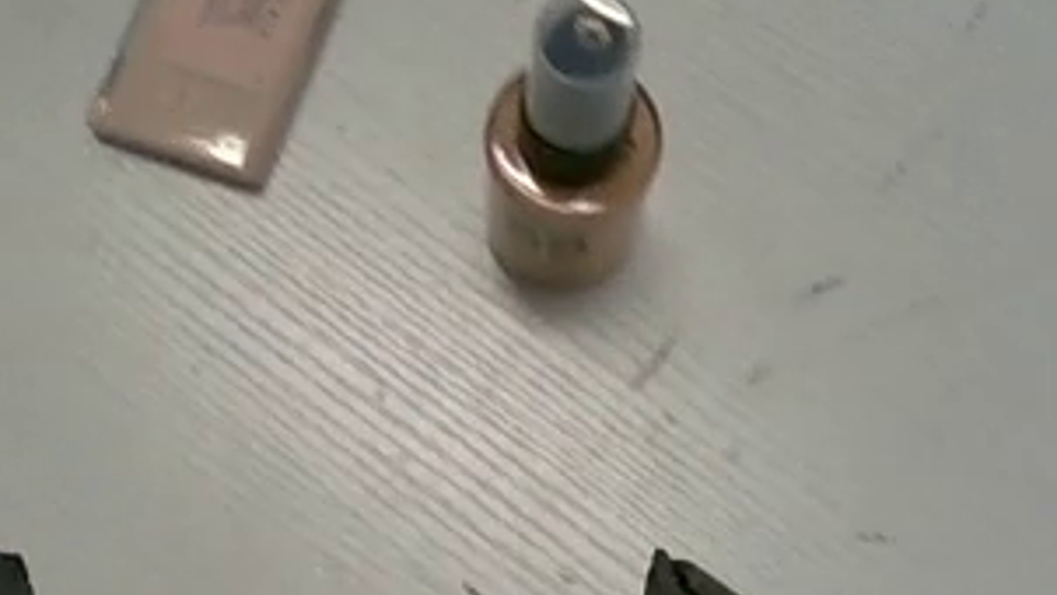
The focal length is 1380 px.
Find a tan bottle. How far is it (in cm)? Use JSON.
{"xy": [575, 138], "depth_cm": 26.3}
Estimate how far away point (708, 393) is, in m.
0.32
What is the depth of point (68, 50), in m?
0.35
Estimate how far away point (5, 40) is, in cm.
35.2
